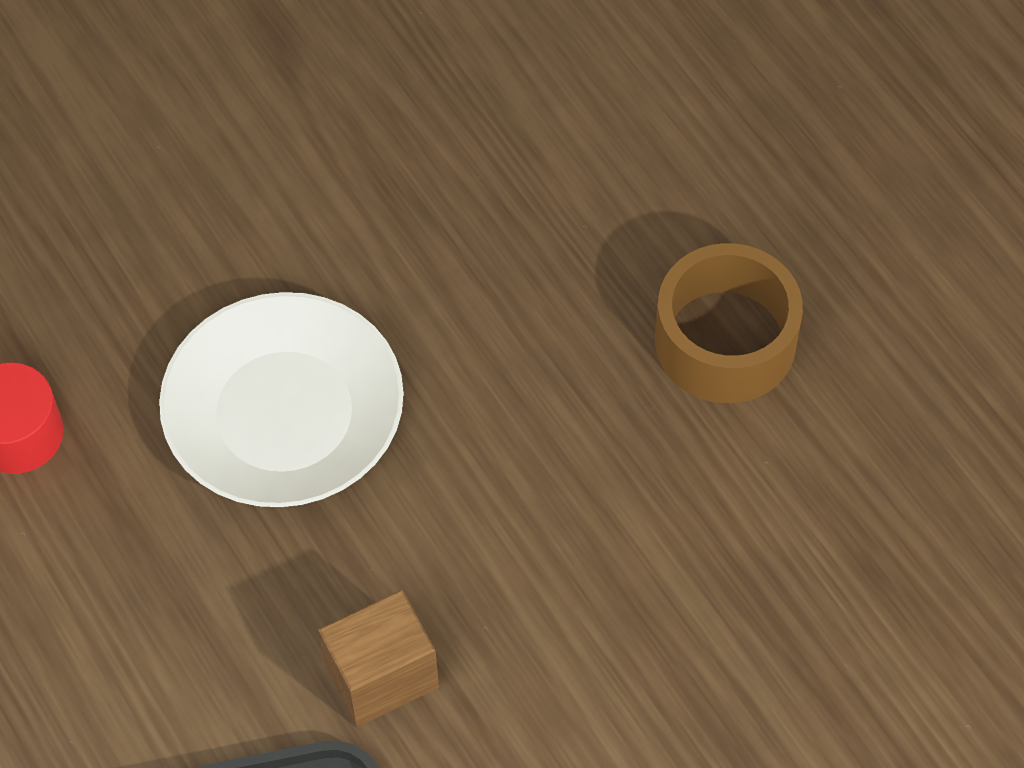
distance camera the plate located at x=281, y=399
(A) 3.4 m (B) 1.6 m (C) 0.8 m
B
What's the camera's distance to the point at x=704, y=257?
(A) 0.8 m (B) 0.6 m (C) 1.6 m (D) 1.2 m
C
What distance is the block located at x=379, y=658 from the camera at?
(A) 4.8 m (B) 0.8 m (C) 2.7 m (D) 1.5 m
D
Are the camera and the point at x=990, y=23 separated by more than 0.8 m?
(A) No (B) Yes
B
